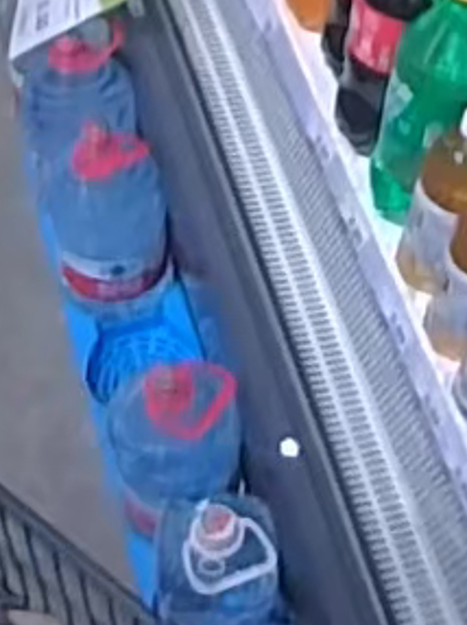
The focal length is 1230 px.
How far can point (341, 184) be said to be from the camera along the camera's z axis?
1.417 meters

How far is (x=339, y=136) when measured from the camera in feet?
4.705

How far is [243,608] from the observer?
52.28 inches

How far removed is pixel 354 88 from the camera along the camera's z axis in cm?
139.0

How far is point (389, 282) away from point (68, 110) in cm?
54.2

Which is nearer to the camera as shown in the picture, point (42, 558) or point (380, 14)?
point (42, 558)

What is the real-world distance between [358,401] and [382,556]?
0.576ft

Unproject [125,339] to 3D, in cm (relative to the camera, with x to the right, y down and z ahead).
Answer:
(-14.8, 3.8, 169.3)

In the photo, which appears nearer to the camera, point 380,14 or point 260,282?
point 380,14

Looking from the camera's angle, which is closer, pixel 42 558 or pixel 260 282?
pixel 42 558

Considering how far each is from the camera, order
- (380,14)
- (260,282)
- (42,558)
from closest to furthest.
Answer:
1. (42,558)
2. (380,14)
3. (260,282)

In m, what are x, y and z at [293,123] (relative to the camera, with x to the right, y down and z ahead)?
(0.076, -0.237, 1.537)

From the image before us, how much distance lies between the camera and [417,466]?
1.261 meters

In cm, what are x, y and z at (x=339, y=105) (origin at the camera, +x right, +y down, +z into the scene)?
(12.4, -24.1, 142.9)

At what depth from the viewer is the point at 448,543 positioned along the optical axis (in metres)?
1.216

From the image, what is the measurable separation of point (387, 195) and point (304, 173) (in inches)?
6.69

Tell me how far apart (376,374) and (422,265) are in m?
0.136

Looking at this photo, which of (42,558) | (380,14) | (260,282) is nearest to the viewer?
(42,558)

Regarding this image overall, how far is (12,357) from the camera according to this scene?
1.735 meters

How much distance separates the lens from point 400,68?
121.9 cm

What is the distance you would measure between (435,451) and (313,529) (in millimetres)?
189

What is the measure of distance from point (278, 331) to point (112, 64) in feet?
1.454

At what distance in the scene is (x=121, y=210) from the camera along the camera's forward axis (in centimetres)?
160.4
